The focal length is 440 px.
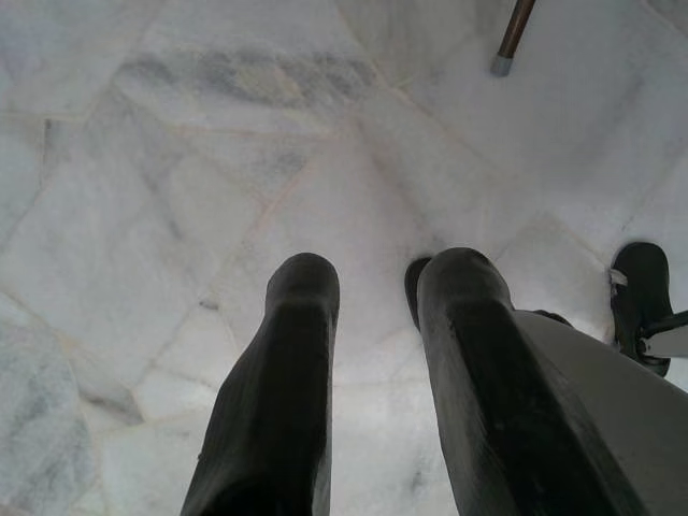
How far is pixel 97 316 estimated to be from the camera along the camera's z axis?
2.197 ft

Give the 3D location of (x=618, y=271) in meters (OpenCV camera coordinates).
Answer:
(0.367, 0.019, 0.587)

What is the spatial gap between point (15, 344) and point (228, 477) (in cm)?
79.7

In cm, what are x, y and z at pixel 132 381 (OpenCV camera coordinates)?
(-33.2, 19.2, 67.1)

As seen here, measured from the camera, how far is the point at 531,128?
582 millimetres

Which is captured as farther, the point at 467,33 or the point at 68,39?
the point at 68,39

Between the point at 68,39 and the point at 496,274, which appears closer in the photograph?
the point at 496,274

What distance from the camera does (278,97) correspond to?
61.3 centimetres

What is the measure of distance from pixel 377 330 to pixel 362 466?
0.677 ft

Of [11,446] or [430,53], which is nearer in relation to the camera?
[430,53]

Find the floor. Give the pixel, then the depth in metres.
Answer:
(161, 160), 0.639 metres

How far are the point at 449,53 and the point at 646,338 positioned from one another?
0.454 m

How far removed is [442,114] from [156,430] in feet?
2.082

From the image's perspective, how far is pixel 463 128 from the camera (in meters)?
0.590

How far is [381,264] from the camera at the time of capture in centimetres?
61.6

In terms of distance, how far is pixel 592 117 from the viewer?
575 millimetres

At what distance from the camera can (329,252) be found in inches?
24.46

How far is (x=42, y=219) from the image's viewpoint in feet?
2.192
